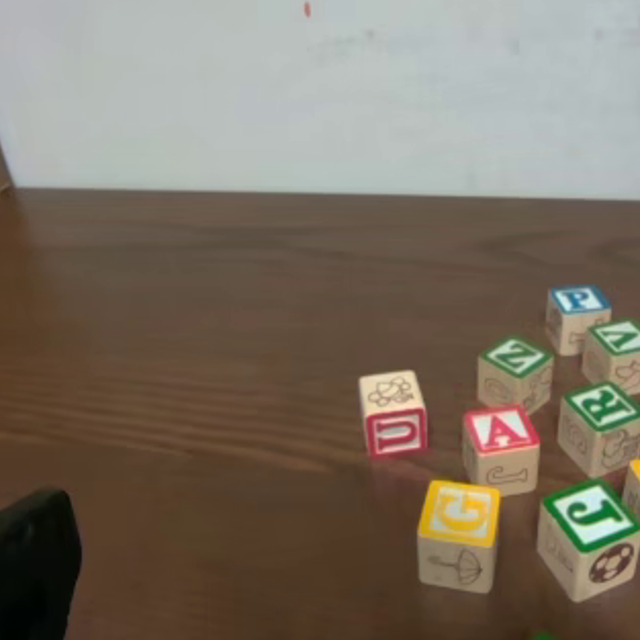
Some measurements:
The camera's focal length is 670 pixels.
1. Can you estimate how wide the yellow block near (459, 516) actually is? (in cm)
3.0
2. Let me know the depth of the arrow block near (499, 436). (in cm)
30.4
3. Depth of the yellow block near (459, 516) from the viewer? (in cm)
26.6
